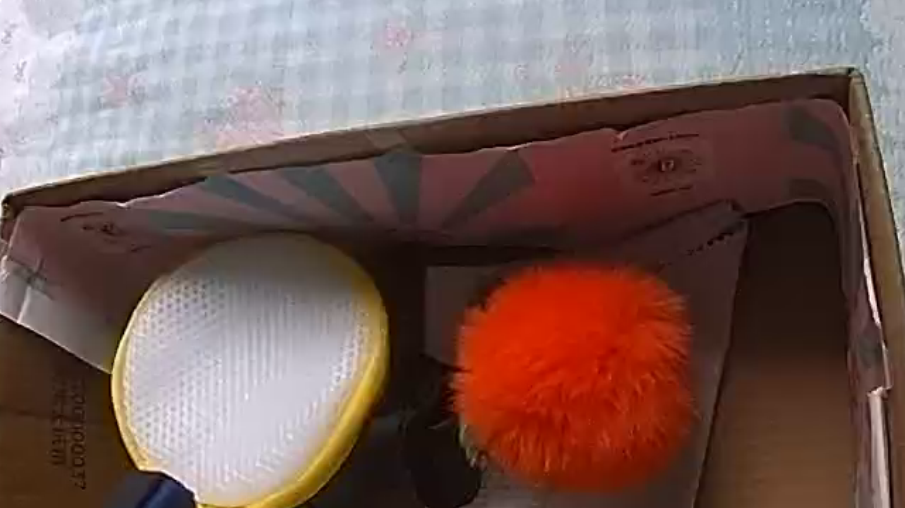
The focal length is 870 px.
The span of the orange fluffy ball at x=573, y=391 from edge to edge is 7.1 cm.
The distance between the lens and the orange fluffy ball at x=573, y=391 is 24.4 cm.
